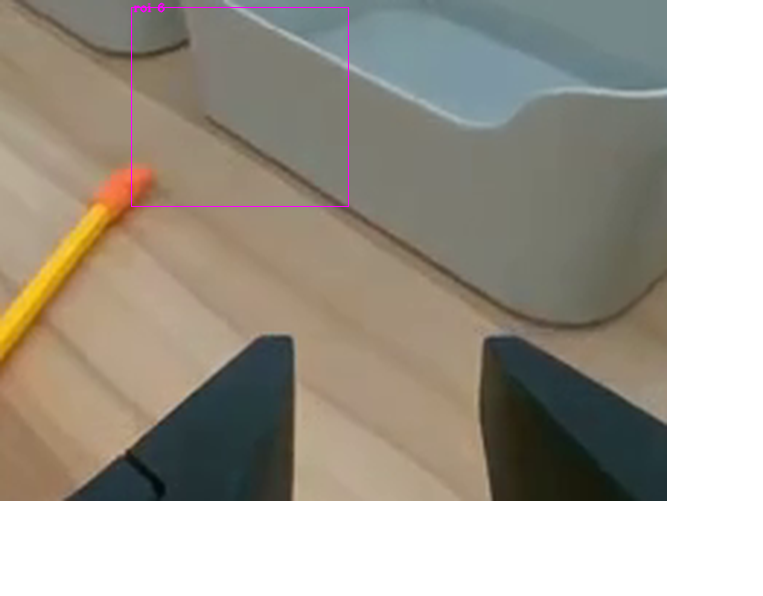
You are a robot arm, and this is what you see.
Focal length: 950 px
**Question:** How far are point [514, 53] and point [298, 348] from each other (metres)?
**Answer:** about 0.182 m

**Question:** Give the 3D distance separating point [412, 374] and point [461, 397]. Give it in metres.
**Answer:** about 0.015 m

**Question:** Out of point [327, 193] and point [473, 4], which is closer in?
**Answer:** point [327, 193]

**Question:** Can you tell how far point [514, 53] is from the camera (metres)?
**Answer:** about 0.384 m

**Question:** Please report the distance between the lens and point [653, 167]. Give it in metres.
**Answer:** about 0.233 m

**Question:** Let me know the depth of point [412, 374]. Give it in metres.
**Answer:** about 0.257 m

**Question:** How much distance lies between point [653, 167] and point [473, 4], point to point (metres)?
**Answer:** about 0.186 m

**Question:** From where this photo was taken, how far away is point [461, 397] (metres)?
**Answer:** about 0.251 m

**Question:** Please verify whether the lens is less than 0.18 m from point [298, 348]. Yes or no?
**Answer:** no

